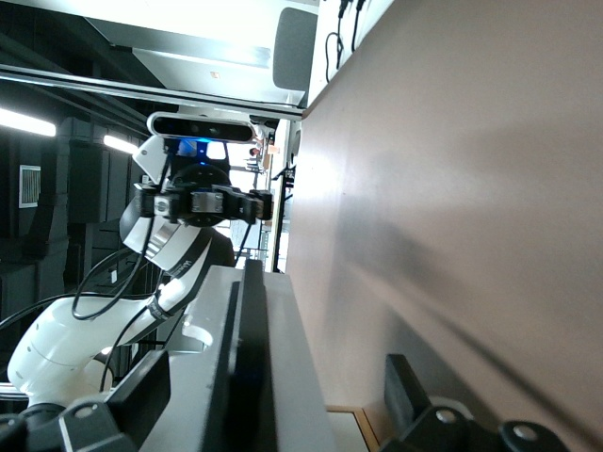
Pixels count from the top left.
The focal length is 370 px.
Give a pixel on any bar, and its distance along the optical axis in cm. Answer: <252, 363>, 15.0 centimetres
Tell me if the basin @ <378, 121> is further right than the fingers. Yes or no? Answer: no basin in view
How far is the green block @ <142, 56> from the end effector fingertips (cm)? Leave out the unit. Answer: not found
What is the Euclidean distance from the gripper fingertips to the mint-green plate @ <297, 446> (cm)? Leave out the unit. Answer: can't see any mint-green plate
